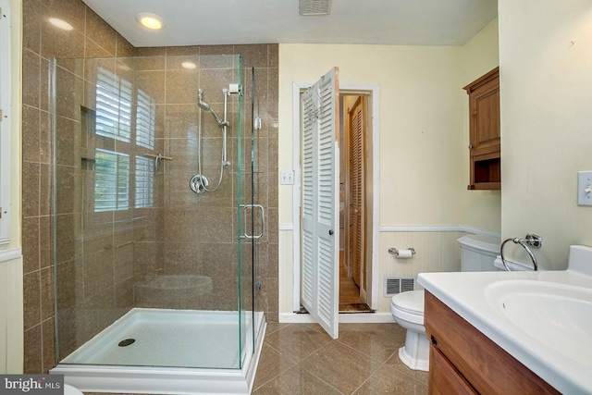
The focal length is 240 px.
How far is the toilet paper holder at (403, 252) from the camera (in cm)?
205.5
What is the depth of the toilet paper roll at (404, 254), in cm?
202.5
